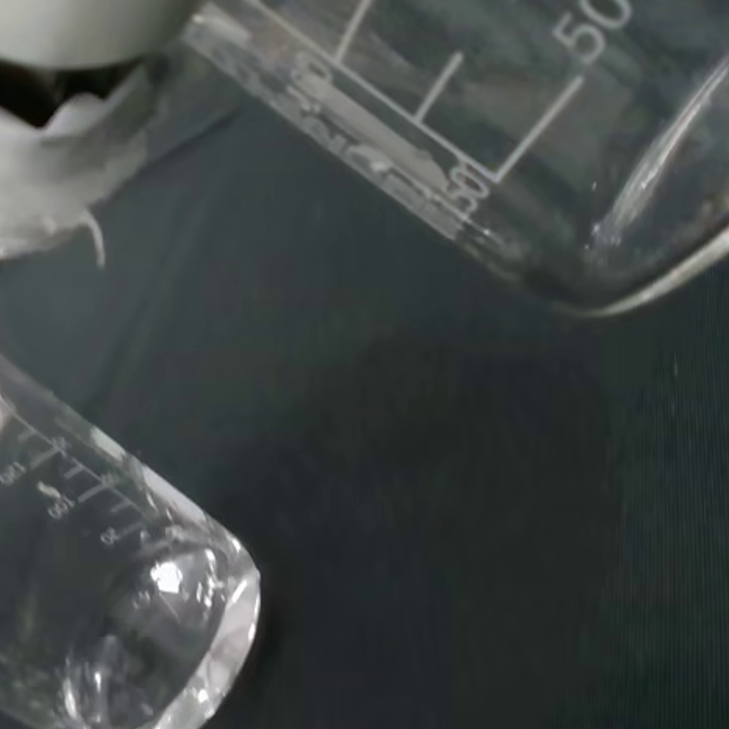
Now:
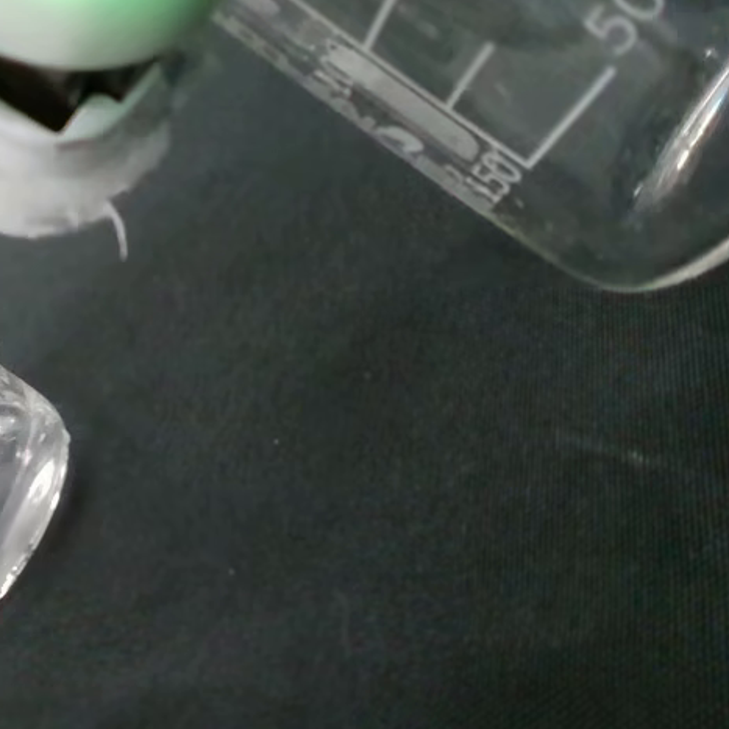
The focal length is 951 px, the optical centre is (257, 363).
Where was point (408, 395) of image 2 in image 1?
[593, 580]
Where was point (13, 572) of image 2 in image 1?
[218, 694]
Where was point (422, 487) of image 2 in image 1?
[614, 667]
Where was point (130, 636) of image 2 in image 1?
out of view
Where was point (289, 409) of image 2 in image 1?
[478, 578]
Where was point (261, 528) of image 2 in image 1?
[462, 686]
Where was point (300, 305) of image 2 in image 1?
[479, 480]
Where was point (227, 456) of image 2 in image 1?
[420, 615]
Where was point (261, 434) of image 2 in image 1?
[453, 598]
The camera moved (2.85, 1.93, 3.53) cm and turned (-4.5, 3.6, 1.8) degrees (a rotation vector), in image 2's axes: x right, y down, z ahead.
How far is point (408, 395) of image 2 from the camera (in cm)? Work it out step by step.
Match in image 1: (593, 580)
Lens distortion: small
Corrected for the turn = (593, 580) rotated by (4.5, -3.6, -1.8) degrees = (528, 490)
Shift in x = 528 - 408 = 120 px
Pixels from centre = 528 - 257 = 271 px
Depth = (focal length · move right - pixels from centre · move ahead) / shift = (951 · 2.85 - 271 · 3.53) / 120 = (2710.35 - 956.63) / 120 = 1753.72 / 120 = 14.6 cm
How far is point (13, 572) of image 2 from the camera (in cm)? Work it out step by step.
Match in image 1: (218, 694)
Lens distortion: small
Corrected for the turn = (218, 694) rotated by (4.5, -3.6, -1.8) degrees = (169, 615)
Shift in x = 169 - 13 = 156 px
Pixels from centre = 169 - 257 = -88 px
Depth = (focal length · move right - pixels from centre · move ahead) / shift = (951 · 2.85 - (-88) · 3.53) / 156 = (2710.35 - (-310.64)) / 156 = 3020.99 / 156 = 19.4 cm
